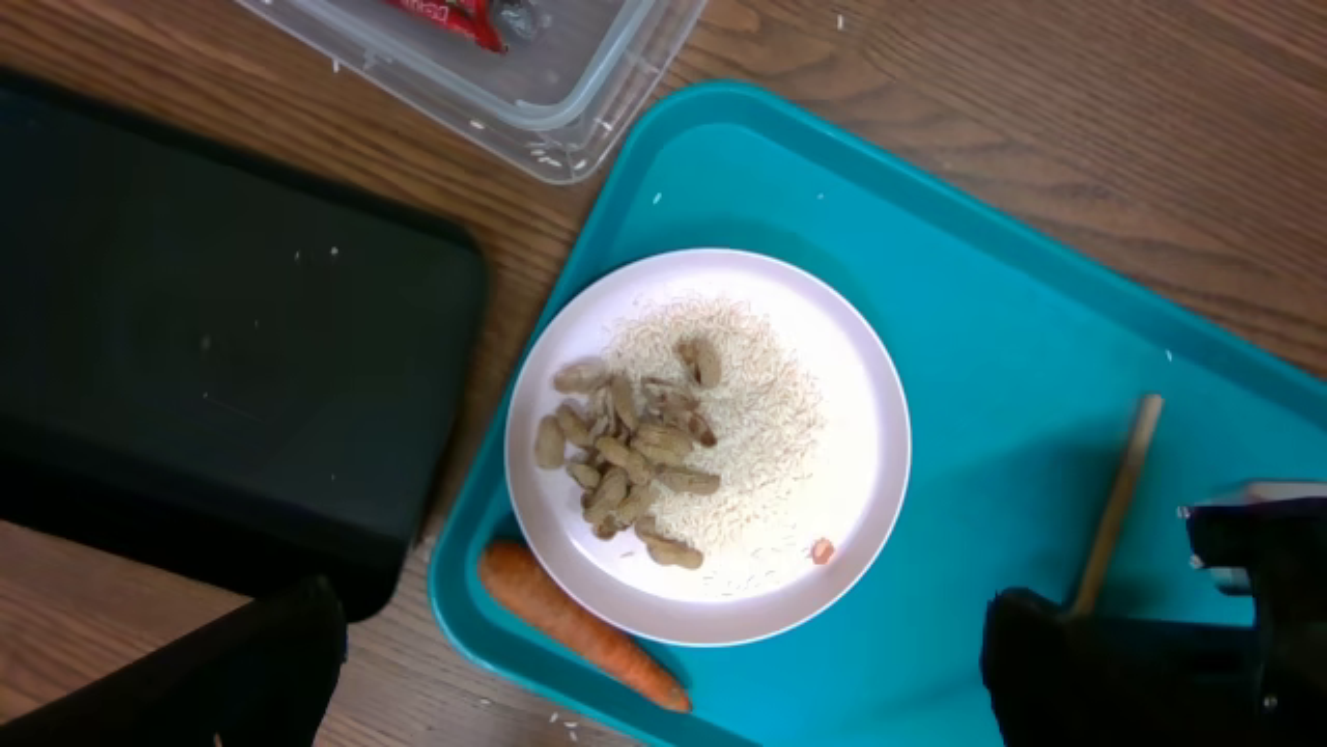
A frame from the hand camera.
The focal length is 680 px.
Prompt: On screen, is the teal tray at (1033, 343) positioned down or up compared with the carrot at (523, 590)?
A: up
B: down
Response: A

Prompt: in this photo, which way does the teal tray at (1033, 343) have to slide to end up at the carrot at (523, 590): right or left?
A: left
B: right
Response: A

Prompt: Look at the white plate at (647, 598): is the teal tray at (1033, 343) to its left or its right in the photo?
A: right
B: left
Response: A

Prompt: If the gripper fingers can only open to 10 centimeters, is the white plate at (647, 598) too wide to fit between them?
A: No
B: Yes
Response: B

Prompt: Down or up: in the picture, where is the teal tray at (1033, 343) compared with the white plate at (647, 598)?
A: down
B: up
Response: B

